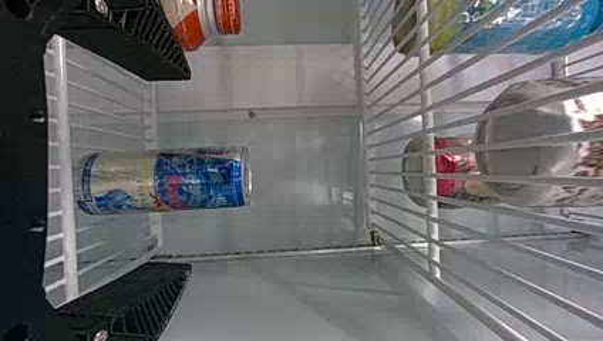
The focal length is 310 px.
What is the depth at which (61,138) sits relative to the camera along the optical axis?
0.739 ft

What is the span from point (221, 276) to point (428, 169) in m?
0.231

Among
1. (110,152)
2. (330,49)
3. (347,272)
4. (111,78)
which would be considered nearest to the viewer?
(110,152)

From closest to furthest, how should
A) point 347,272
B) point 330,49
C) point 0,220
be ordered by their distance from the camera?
point 0,220 < point 347,272 < point 330,49

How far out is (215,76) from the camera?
40.3cm

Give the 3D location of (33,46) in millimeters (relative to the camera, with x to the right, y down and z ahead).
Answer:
(-65, -29, 73)

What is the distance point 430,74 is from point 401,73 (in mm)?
38

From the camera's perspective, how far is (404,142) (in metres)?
0.418

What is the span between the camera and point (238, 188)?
0.244 m

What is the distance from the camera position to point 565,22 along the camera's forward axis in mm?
261

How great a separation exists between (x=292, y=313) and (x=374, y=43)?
29.4 centimetres

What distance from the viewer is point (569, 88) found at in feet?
0.444

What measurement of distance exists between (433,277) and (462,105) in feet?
0.909

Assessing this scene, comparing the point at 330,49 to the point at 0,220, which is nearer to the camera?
the point at 0,220

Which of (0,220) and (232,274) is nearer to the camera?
(0,220)

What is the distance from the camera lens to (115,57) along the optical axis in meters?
0.147

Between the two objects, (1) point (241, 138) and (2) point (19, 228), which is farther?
(1) point (241, 138)

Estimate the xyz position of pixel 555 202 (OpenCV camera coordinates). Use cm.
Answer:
(11.7, 1.6, 14.3)

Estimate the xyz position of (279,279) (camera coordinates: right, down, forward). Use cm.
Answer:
(-2.7, 11.0, 30.7)

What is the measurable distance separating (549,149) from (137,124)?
1.332ft

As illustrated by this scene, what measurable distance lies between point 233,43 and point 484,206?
14.22 inches

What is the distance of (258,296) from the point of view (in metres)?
0.268

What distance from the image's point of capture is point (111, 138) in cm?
37.1
